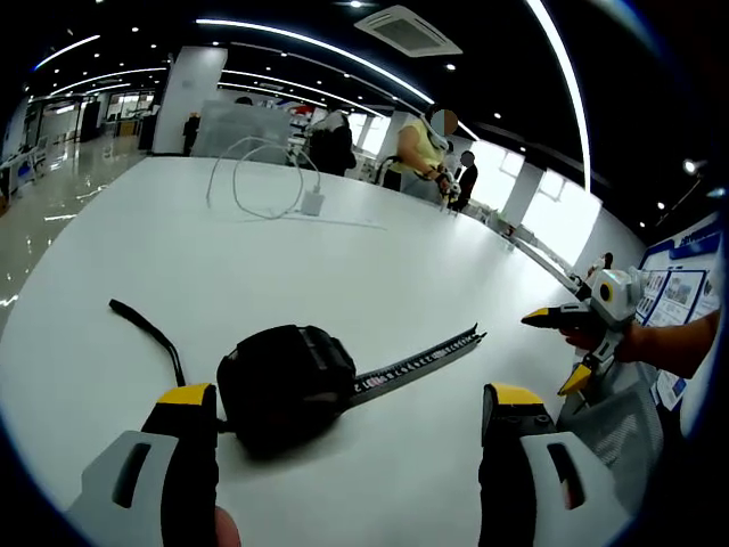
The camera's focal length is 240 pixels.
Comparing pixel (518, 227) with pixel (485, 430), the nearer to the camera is pixel (485, 430).
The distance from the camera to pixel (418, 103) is 4.649 metres.
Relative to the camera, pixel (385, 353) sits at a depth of 0.256 metres.
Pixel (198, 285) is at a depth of 0.235 metres.
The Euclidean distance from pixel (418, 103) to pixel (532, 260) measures 5.209 metres.
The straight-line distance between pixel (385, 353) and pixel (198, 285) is 0.228 metres.
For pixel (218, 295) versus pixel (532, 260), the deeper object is pixel (532, 260).
